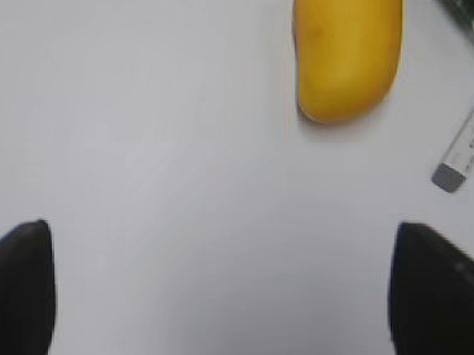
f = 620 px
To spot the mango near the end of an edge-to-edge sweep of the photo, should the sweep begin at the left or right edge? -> left
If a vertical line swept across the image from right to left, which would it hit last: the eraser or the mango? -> the mango
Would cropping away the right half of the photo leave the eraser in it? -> no
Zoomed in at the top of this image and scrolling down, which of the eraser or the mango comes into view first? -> the mango
